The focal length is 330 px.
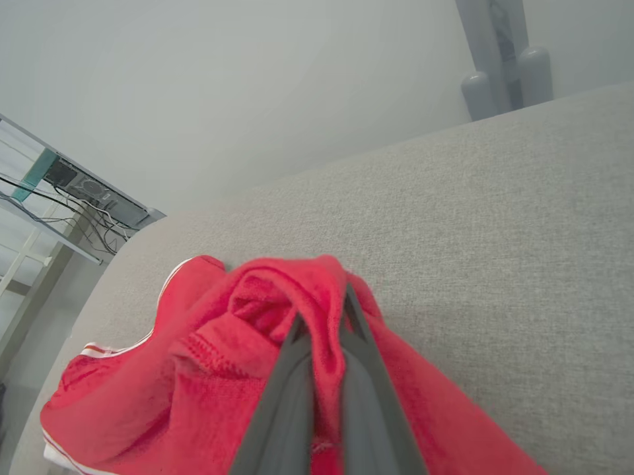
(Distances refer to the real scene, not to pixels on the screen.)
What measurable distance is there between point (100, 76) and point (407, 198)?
2.282 ft

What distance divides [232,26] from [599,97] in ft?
1.62

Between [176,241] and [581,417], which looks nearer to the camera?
[581,417]

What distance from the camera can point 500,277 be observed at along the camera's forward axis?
0.17 metres

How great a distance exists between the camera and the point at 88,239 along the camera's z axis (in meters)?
1.81

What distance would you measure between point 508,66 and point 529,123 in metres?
0.32

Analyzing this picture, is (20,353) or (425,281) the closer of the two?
(425,281)

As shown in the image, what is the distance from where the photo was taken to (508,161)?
219mm

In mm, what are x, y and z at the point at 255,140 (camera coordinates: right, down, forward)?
(-129, -203, 710)

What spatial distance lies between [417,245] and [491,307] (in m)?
0.07

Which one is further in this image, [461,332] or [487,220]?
[487,220]

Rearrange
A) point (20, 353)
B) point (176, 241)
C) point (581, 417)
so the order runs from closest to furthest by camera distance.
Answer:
point (581, 417)
point (176, 241)
point (20, 353)

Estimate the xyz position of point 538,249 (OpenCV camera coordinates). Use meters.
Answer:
(0.119, 0.006, 0.170)

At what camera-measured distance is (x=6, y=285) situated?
5.961ft

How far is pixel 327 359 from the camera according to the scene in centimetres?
7.4

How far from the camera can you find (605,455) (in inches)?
4.31

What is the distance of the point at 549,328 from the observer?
5.71 inches

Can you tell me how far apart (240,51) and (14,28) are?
0.43 meters

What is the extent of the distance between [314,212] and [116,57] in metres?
0.56

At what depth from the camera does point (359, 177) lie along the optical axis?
30.9 centimetres

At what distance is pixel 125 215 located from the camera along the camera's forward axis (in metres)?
1.63

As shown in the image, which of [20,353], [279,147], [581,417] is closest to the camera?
[581,417]

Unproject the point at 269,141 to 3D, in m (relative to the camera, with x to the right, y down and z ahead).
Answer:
(-0.100, -0.199, 0.701)
